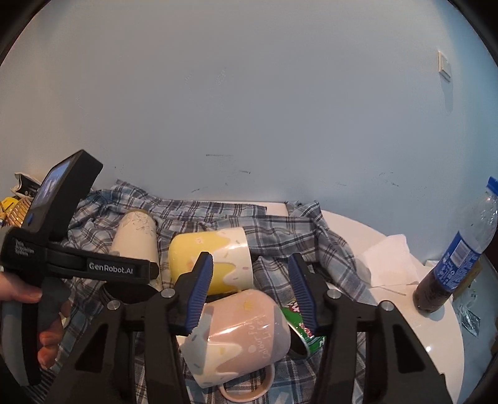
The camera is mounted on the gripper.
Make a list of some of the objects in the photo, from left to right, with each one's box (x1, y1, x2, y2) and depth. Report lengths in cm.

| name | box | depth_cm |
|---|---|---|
| plaid shirt | [26, 181, 375, 404] | 31.6 |
| yellow ceramic mug | [169, 227, 254, 295] | 20.8 |
| pink ceramic mug | [178, 290, 291, 402] | 12.7 |
| green soda can | [282, 300, 325, 359] | 13.8 |
| white paper napkin | [357, 234, 419, 287] | 29.3 |

